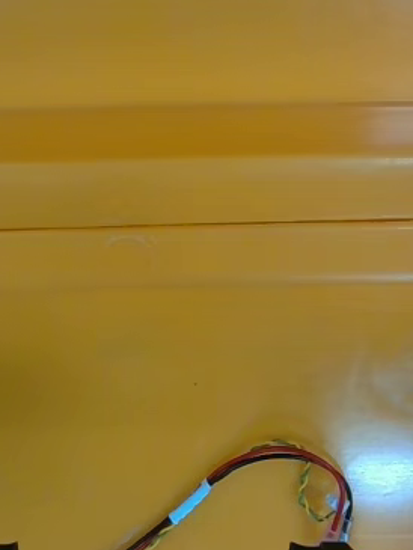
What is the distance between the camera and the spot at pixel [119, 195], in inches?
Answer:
The camera is 5.1 in from the spot at pixel [119, 195].
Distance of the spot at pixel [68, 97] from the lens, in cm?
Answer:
The spot at pixel [68, 97] sits about 18.2 cm away.
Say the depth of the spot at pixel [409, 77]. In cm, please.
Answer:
Maybe 18.9 cm.
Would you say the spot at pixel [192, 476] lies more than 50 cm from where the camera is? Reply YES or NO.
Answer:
NO.
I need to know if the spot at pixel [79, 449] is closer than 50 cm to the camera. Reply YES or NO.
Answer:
YES.
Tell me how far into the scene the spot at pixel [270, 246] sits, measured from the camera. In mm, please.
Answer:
Maybe 137 mm.
